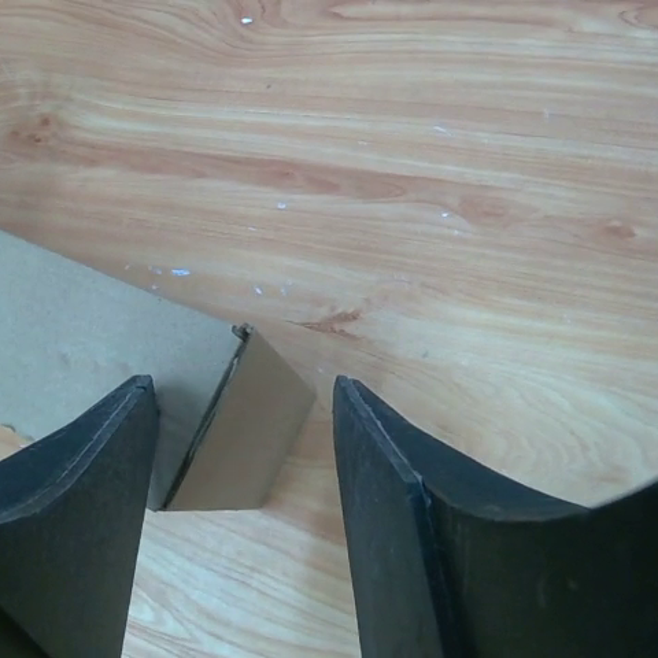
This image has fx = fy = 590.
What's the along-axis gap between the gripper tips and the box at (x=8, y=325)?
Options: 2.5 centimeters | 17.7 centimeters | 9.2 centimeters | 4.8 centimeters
2.5 centimeters
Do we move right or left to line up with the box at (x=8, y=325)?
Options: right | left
left
